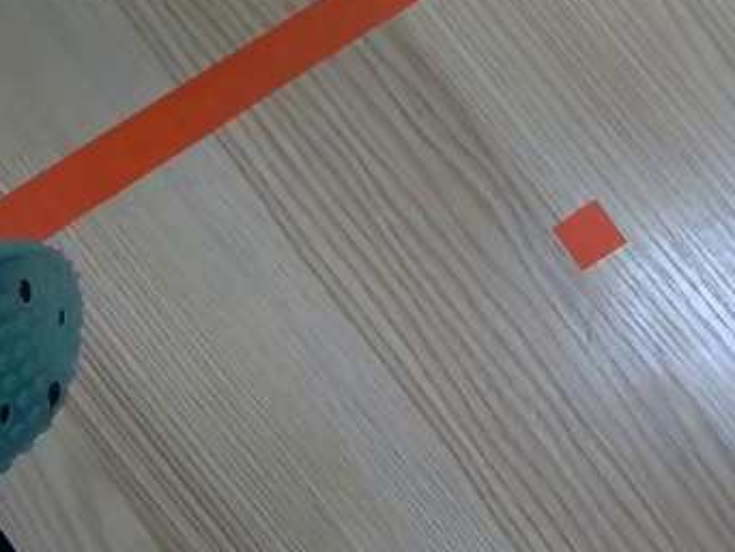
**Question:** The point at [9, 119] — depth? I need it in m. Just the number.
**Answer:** 0.30

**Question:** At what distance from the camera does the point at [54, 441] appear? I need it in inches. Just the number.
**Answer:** 11

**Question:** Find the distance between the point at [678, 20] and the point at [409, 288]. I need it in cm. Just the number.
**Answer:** 15

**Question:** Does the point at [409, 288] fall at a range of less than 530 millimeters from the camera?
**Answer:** yes

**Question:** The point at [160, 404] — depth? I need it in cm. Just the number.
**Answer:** 29

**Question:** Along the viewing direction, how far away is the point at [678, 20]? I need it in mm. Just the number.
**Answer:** 311

